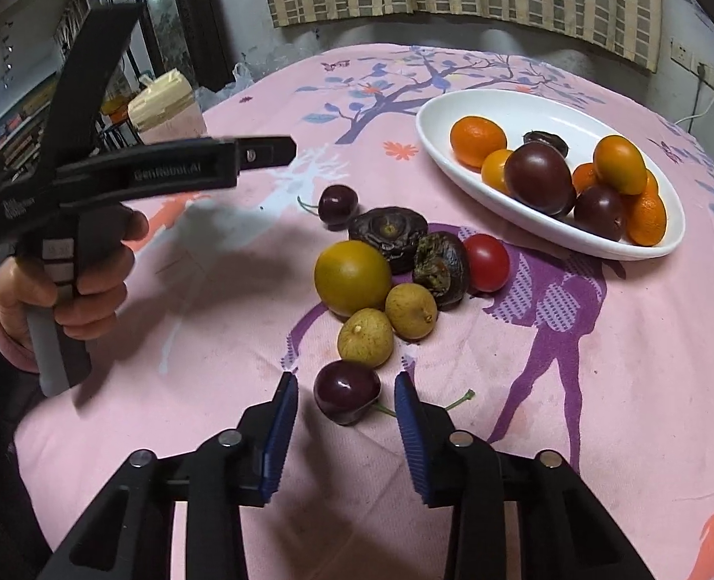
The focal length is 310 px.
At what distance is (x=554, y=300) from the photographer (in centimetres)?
14.8

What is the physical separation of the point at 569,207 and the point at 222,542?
214 mm

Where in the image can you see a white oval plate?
[449,132]

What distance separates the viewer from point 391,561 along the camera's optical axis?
8.7 centimetres

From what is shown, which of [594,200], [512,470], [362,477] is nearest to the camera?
[512,470]

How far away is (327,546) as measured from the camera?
9.3cm

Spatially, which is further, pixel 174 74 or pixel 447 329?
pixel 174 74

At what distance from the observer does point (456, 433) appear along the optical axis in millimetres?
78

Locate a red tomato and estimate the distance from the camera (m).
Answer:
[486,261], 0.146 m

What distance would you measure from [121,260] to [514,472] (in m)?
0.199

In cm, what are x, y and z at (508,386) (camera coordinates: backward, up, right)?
(-12.9, -4.5, 7.2)

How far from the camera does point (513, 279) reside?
16.3 centimetres

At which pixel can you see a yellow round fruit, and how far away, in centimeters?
(352,276), 14.2 centimeters

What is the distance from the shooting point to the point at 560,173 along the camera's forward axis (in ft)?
0.424

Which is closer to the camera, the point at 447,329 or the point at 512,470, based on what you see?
the point at 512,470

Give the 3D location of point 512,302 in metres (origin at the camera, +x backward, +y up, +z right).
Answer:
(-0.155, -0.006, 0.086)

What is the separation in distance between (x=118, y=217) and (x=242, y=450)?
0.139 meters

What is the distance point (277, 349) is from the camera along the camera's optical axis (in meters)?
0.157

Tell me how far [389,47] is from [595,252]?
0.676 metres

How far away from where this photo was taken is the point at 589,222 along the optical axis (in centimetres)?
14.7
